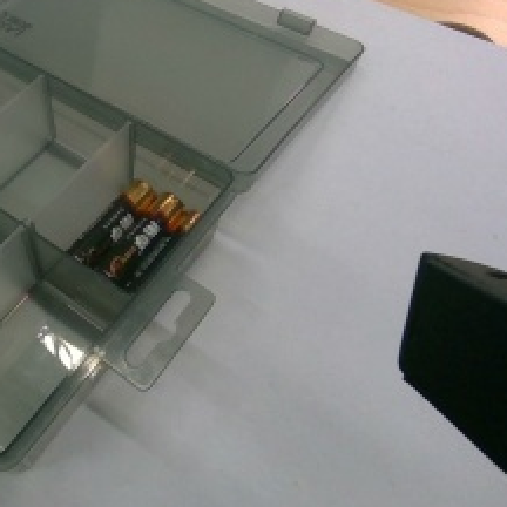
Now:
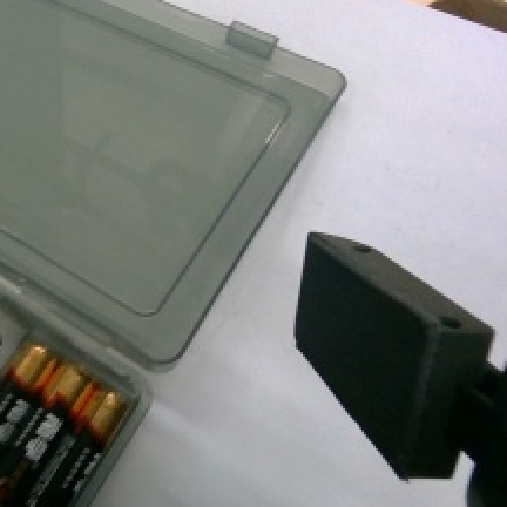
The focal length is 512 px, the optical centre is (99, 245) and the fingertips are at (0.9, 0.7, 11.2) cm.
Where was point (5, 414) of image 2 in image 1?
[118, 220]
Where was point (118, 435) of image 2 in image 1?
[196, 225]
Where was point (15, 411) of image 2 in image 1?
[125, 220]
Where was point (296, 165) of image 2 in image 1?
[326, 100]
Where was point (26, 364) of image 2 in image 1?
[135, 193]
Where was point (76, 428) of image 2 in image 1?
[171, 231]
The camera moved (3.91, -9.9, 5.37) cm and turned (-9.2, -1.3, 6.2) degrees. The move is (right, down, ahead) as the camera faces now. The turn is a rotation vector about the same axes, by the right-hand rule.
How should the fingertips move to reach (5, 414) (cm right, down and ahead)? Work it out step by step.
Same point in image 1: (118, 220)
Lens distortion: small
Without the rotation = (118, 220) rotated by (9.2, 1.3, -6.2) degrees = (123, 134)
Parallax in y = 134 - 414 = -280 px
Pixels from centre = 134 - 245 = -111 px
Depth = (focal length * move down - pixels from centre * move ahead) / parallax = (512 * (-9.9) - (-111) * 5.37) / (-280) = (-5068.8 - (-596.07)) / (-280) = -4472.73 / (-280) = 16.0 cm
Right of the camera = (x - centre x) * depth / focal length = (5 - 99) * 16.0 / 512 = -2.9 cm
Down from the camera = (y - centre y) * depth / focal length = (414 - 245) * 16.0 / 512 = 5.3 cm
Offset = (right, down, depth) - fingertips = (-2.9, 5.3, 16.0) - (0.9, 0.7, 11.2) = (-3.8, 4.6, 4.8) cm
Between the fingers? no
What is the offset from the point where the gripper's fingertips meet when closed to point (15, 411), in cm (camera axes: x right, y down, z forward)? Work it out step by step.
Same point in image 1: (125, 220)
Lens distortion: small
Without the rotation = (125, 220) rotated by (9.2, 1.3, -6.2) degrees = (130, 133)
Parallax in y = 133 - 411 = -278 px
Pixels from centre = 133 - 245 = -112 px
Depth = (focal length * move down - pixels from centre * move ahead) / parallax = (512 * (-9.9) - (-112) * 5.37) / (-278) = (-5068.8 - (-601.44)) / (-278) = -4467.36 / (-278) = 16.1 cm
Right of the camera = (x - centre x) * depth / focal length = (15 - 99) * 16.1 / 512 = -2.6 cm
Down from the camera = (y - centre y) * depth / focal length = (411 - 245) * 16.1 / 512 = 5.2 cm
Offset = (right, down, depth) - fingertips = (-2.6, 5.2, 16.1) - (0.9, 0.7, 11.2) = (-3.5, 4.5, 4.9) cm
Between the fingers? no
